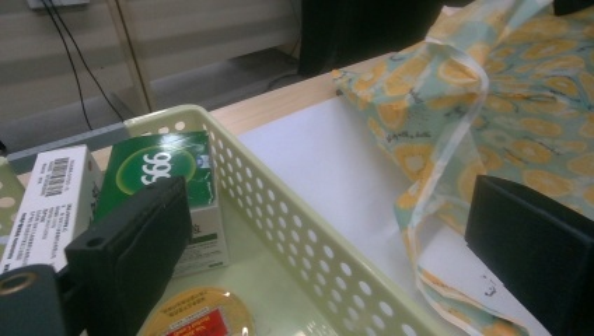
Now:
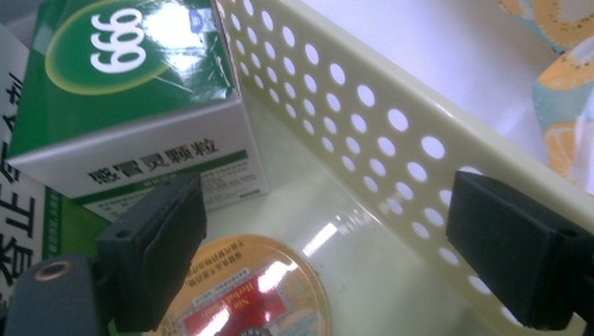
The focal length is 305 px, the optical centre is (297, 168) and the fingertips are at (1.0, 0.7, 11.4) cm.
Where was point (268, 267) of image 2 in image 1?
[221, 307]
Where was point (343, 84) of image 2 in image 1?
[274, 200]
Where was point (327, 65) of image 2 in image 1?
[266, 189]
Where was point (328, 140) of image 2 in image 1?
[269, 232]
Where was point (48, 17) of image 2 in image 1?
[119, 153]
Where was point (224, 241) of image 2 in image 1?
[195, 290]
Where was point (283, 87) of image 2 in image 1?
[246, 199]
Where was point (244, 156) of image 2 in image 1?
[215, 237]
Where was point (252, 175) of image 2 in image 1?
[219, 251]
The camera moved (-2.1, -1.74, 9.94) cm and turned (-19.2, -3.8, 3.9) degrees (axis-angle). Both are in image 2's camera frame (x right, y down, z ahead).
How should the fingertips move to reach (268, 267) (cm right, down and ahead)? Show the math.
Match in image 1: (221, 307)
Lens distortion: small
With the camera's turn undone = (221, 307) rotated by (19.2, 3.8, -3.9) degrees = (253, 199)
Shift in y = 199 − 267 = -68 px
Pixels from centre = 199 − 168 = 31 px
Depth = (focal length × move down − pixels from centre × move ahead) / shift = (305 × (-1.74) − 31 × 9.94) / (-68) = (-530.7 − 308.14) / (-68) = -838.84 / (-68) = 12.3 cm
Right of the camera = (x − centre x) × depth / focal length = (268 − 297) × 12.3 / 305 = -1.2 cm
Down from the camera = (y − centre y) × depth / focal length = (267 − 168) × 12.3 / 305 = 4.0 cm
From the fingertips = (right, down, depth) − fingertips = (-1.2, 4.0, 12.3) − (1.0, 0.7, 11.4) = (-2.2, 3.3, 0.9) cm
Would the fingertips close on that exact spot? no
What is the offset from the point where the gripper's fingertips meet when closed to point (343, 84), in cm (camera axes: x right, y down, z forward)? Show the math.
Match in image 1: (274, 200)
Lens distortion: small
With the camera's turn undone = (274, 200) rotated by (19.2, 3.8, -3.9) degrees = (293, 97)
Shift in x = 293 − 343 = -50 px
Pixels from centre = 293 − 297 = -4 px
Depth = (focal length × move right − pixels from centre × move ahead) / shift = (305 × (-2.1) − (-4) × 9.94) / (-50) = (-640.5 − (-39.76)) / (-50) = -600.74 / (-50) = 12.0 cm
Right of the camera = (x − centre x) × depth / focal length = (343 − 297) × 12.0 / 305 = 1.8 cm
Down from the camera = (y − centre y) × depth / focal length = (84 − 168) × 12.0 / 305 = -3.3 cm
From the fingertips = (right, down, depth) − fingertips = (1.8, -3.3, 12.0) − (1.0, 0.7, 11.4) = (0.8, -4.0, 0.6) cm
Would the fingertips close on that exact spot? no
